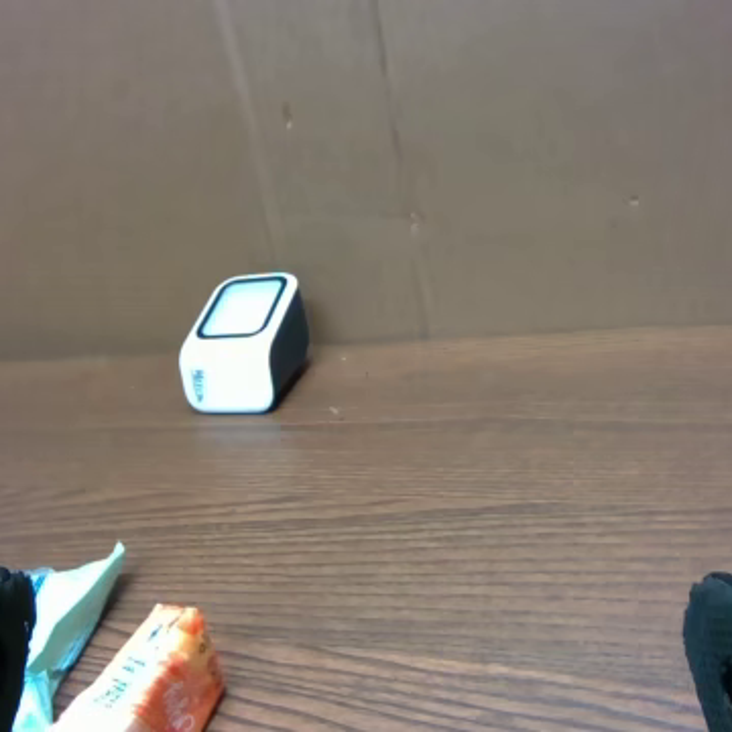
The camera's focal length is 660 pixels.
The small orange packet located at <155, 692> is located 9 inches from the end effector's fingertips.
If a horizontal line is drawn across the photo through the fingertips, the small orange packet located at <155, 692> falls below it.
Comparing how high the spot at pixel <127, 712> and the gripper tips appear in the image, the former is lower.
